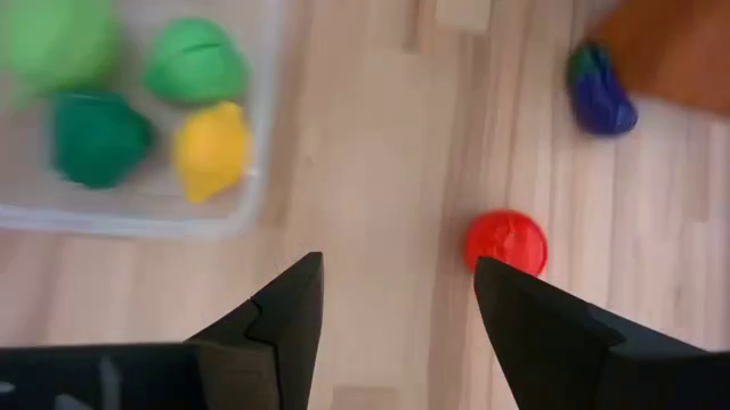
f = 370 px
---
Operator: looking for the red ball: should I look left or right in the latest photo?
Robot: Right
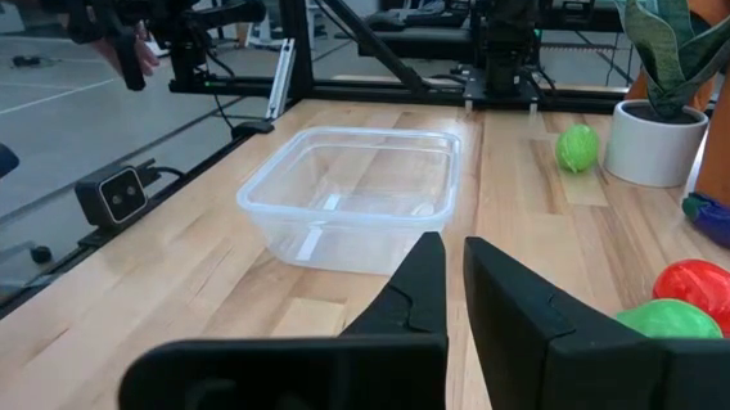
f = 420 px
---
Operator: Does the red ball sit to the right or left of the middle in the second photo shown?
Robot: Right
